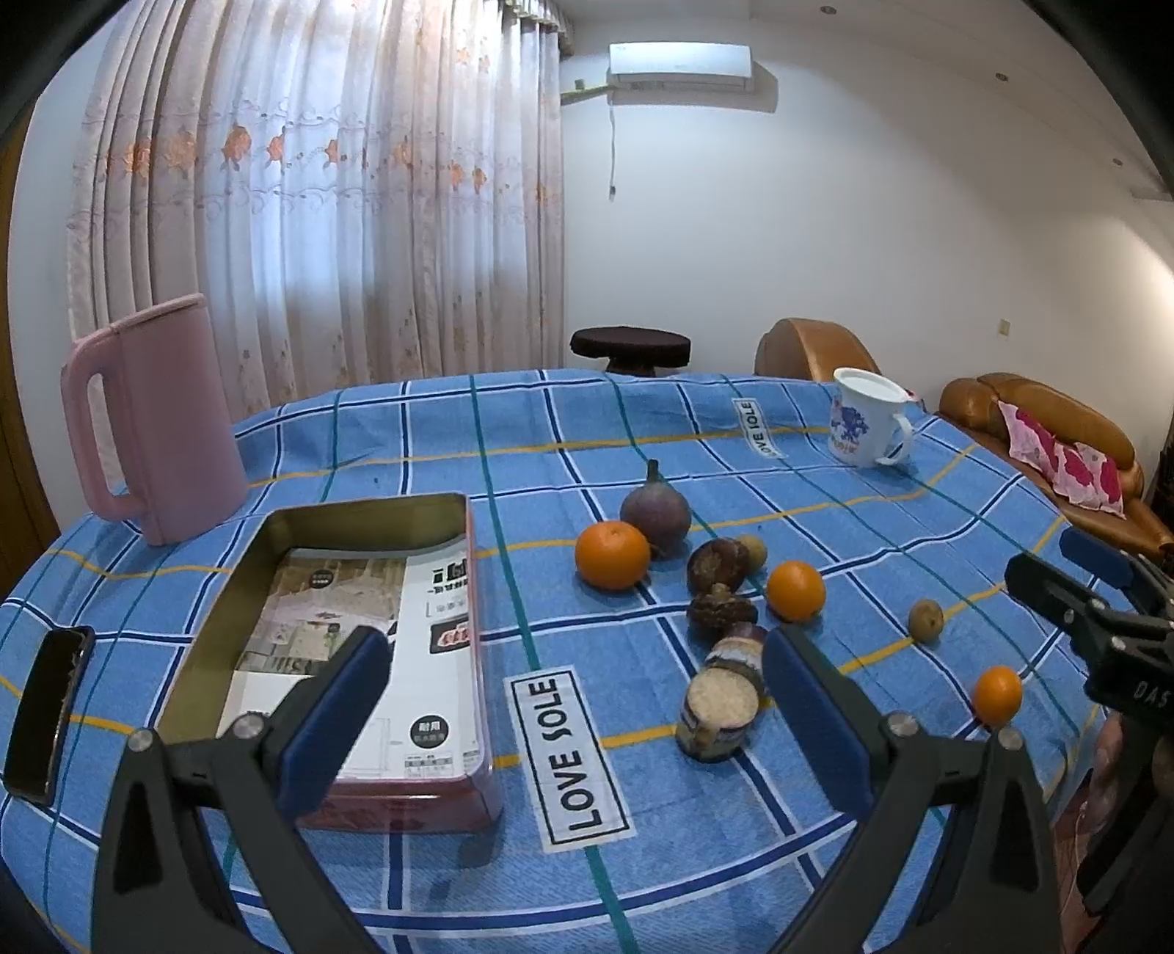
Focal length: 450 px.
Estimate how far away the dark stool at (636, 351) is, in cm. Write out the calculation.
Real size: about 58.4 cm
Edge pixels: (570, 344), (689, 357)
Size in pixels = sqrt((689 - 570)^2 + (357 - 344)^2) = 120 px
Distance from the camera = focal length * real size / size in pixels = 450 * 58.4 / 120 = 219.0 cm
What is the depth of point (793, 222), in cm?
193.9
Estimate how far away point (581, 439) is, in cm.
46.0
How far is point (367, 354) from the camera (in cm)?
127.1
